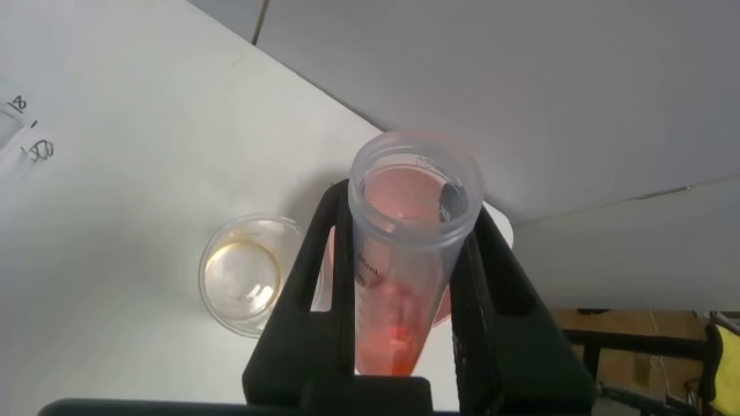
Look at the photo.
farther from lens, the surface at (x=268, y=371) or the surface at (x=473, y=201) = the surface at (x=473, y=201)
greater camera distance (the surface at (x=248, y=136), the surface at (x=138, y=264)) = the surface at (x=248, y=136)
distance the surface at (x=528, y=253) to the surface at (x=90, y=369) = 55.6 cm
